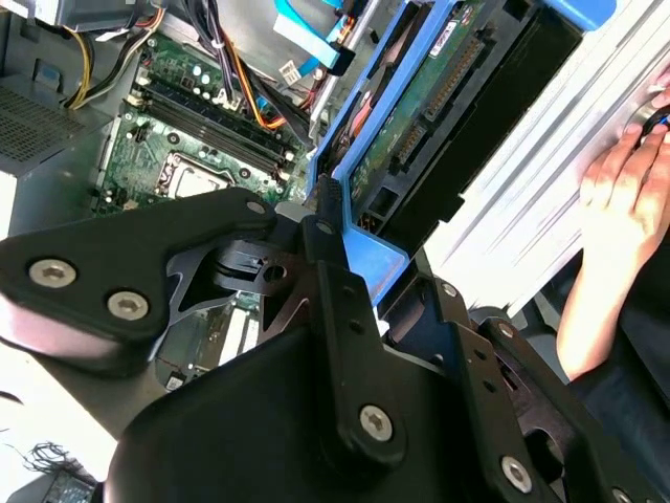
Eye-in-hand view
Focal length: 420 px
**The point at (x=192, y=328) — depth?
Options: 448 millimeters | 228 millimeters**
448 millimeters

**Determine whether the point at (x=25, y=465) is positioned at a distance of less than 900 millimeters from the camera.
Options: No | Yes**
No

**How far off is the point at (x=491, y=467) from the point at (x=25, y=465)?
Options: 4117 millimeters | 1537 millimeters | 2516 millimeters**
2516 millimeters

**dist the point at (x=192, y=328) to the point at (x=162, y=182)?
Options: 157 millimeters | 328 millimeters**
157 millimeters

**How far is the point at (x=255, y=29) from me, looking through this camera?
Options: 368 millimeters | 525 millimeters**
368 millimeters

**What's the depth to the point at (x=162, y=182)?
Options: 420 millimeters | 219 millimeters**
420 millimeters

